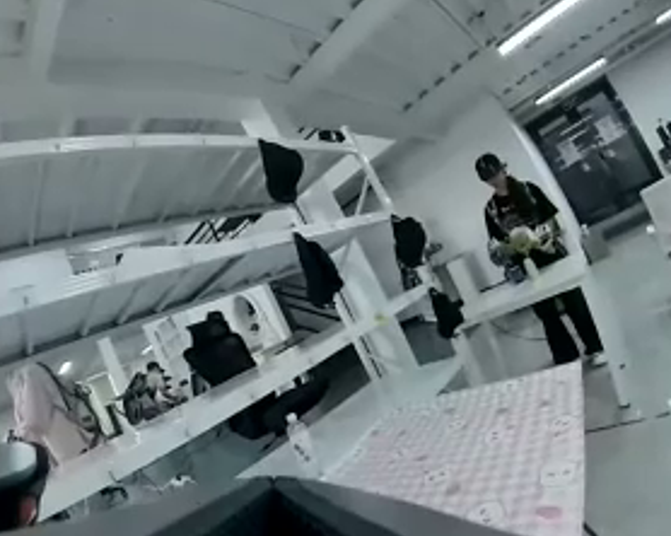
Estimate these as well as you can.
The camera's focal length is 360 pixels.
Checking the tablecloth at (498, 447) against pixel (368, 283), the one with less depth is the tablecloth at (498, 447).
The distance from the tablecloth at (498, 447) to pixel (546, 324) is 6.0 feet.
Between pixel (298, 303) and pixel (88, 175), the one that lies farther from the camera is pixel (298, 303).
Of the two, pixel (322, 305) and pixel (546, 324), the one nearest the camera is pixel (322, 305).
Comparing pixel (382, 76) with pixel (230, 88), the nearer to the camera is pixel (230, 88).
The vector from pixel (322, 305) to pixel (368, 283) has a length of 3.5 feet.
